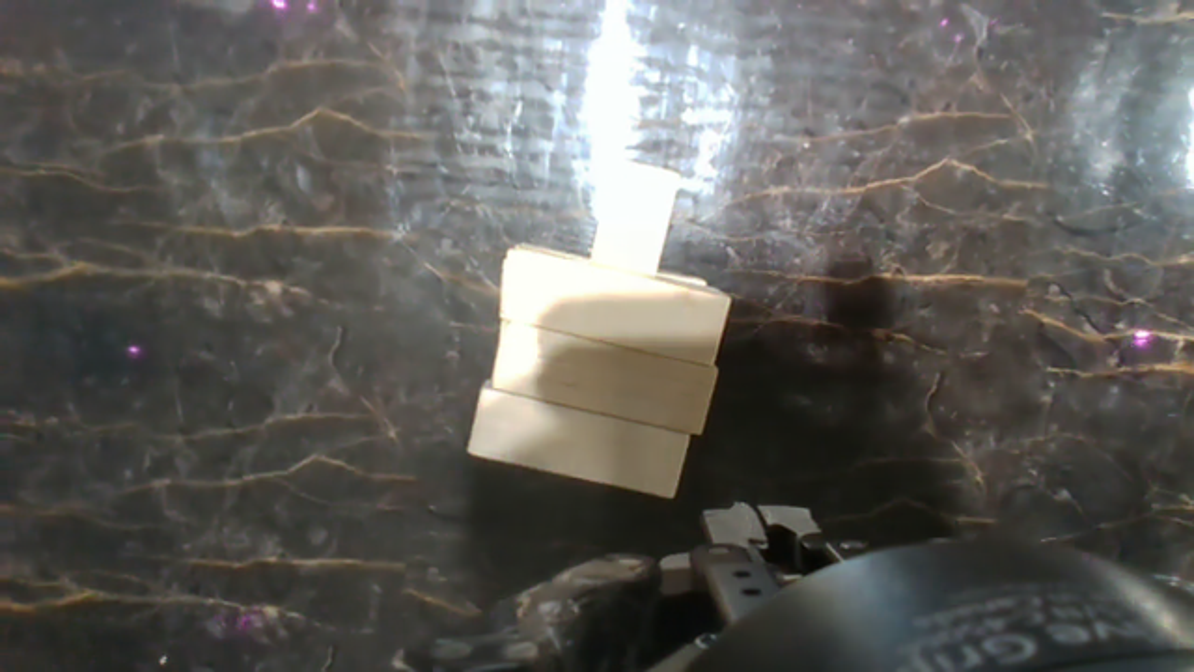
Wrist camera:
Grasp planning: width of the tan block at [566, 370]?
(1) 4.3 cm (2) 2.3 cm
(2) 2.3 cm
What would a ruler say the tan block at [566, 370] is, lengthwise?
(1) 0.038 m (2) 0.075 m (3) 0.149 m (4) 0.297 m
(2) 0.075 m
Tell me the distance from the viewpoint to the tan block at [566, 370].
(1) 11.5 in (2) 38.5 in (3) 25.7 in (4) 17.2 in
(1) 11.5 in
